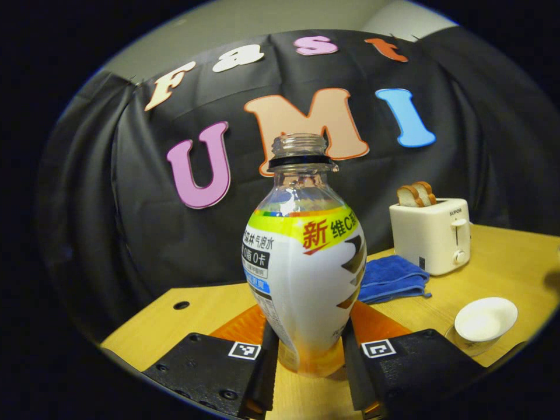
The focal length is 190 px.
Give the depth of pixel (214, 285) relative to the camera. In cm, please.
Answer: 60.5 centimetres.
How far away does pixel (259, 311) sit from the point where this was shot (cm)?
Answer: 10.5 centimetres.
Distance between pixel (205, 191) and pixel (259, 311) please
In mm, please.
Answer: 593 millimetres.
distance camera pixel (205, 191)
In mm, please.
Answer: 621 millimetres.
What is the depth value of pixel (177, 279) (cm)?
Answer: 66.7 centimetres.
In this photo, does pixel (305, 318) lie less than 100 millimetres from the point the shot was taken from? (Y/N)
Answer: Y.
